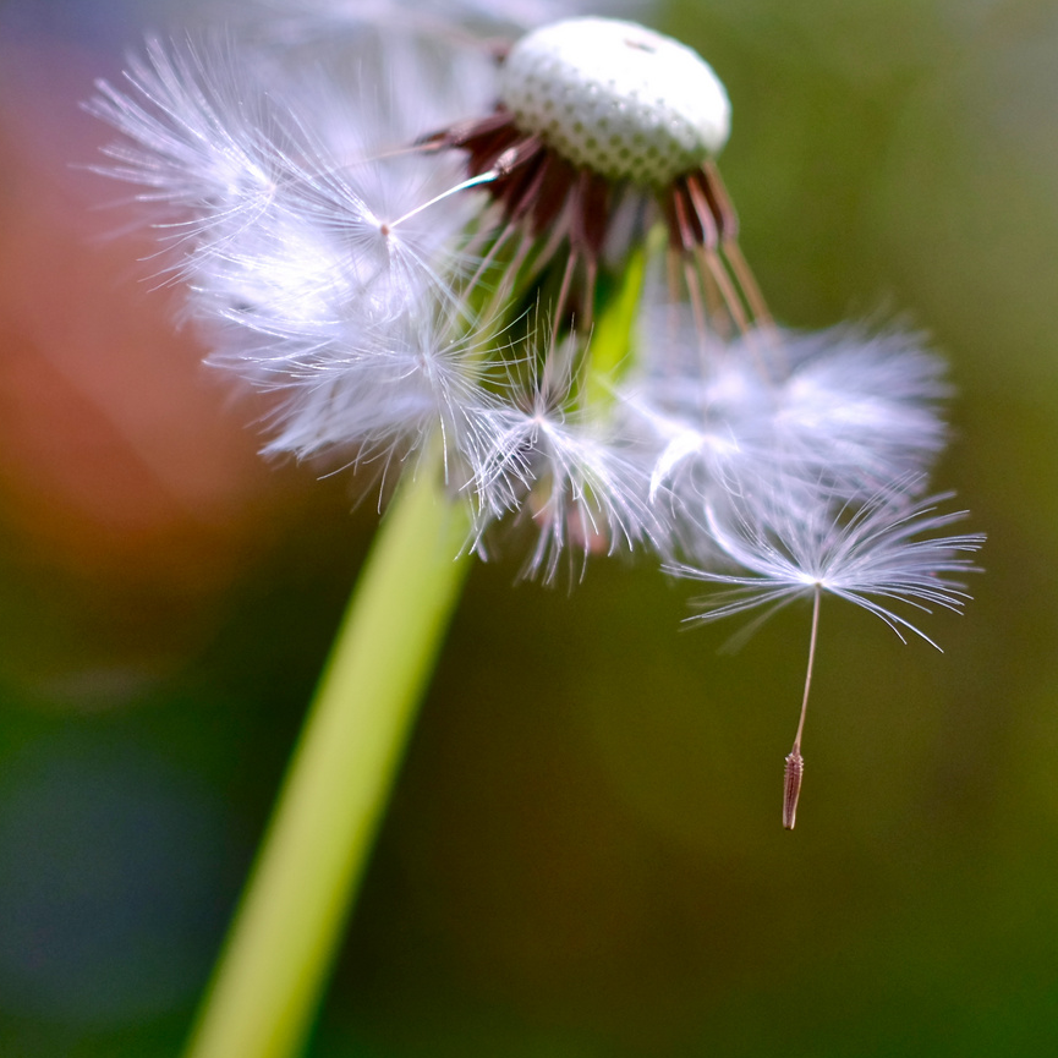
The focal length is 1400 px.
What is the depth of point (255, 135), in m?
0.066
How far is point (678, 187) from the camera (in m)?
0.066
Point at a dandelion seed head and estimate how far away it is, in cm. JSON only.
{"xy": [617, 99], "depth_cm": 6.1}
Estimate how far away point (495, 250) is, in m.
0.064
